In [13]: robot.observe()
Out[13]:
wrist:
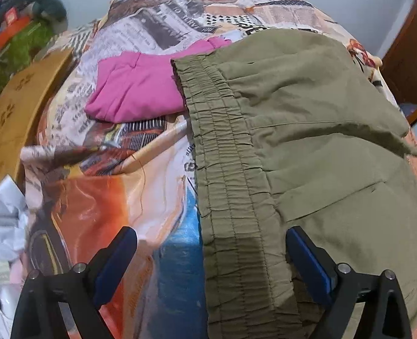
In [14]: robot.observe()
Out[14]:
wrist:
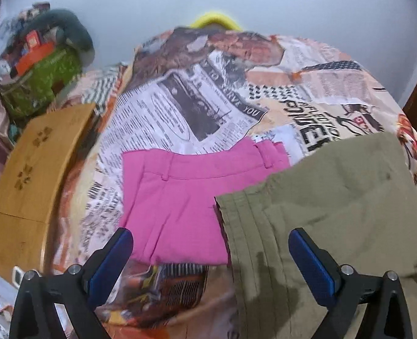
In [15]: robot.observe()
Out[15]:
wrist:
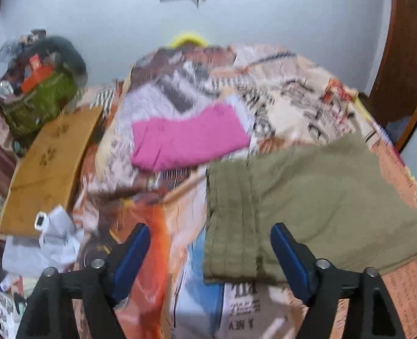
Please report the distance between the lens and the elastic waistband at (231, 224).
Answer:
19.1 cm
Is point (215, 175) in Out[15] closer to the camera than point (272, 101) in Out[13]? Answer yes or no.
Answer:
no
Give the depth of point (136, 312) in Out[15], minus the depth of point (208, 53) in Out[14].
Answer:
-21.4 cm
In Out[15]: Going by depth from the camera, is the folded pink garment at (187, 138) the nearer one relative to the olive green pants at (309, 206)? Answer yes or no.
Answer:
no
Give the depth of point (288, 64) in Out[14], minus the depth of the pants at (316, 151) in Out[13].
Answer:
24.4 cm
